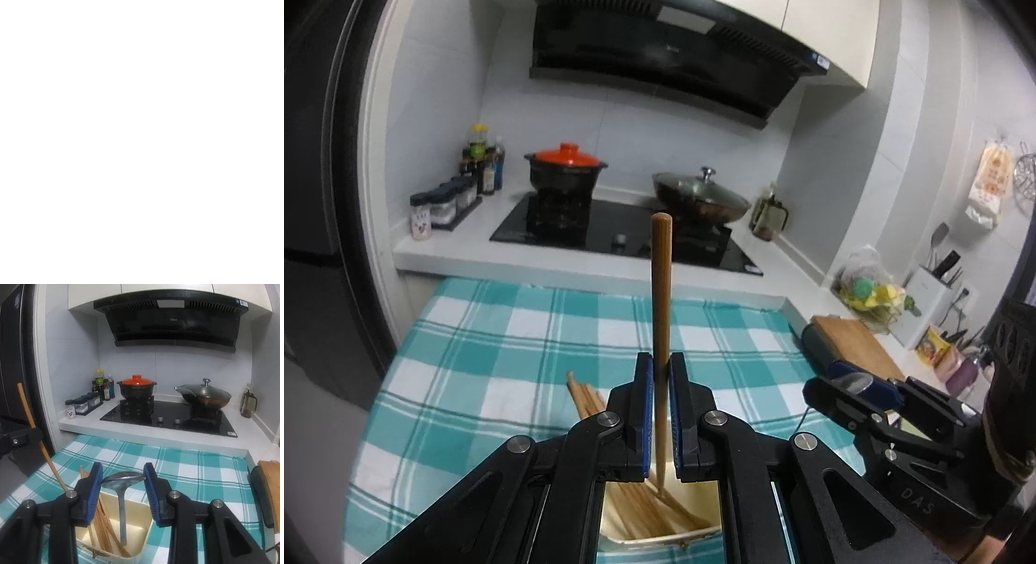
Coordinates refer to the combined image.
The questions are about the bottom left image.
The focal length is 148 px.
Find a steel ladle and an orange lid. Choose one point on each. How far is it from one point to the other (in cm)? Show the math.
Steel ladle: pixel (122, 484), depth ≈ 11.6 cm
Orange lid: pixel (136, 381), depth ≈ 84.2 cm
Offset across the image ≈ 32.8 cm
Depth offset = 84.2 - 11.6 = 72.6 cm
Distance = √(offset across the image² + depth offset²) = √(32.8² + 72.6²) = 79.7 cm
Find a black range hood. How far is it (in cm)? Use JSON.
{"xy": [173, 323], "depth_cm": 71.3}
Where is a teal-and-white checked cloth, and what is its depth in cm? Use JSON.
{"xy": [197, 472], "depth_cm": 48.7}
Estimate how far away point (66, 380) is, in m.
0.854
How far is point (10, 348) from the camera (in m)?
0.696
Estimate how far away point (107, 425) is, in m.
0.768
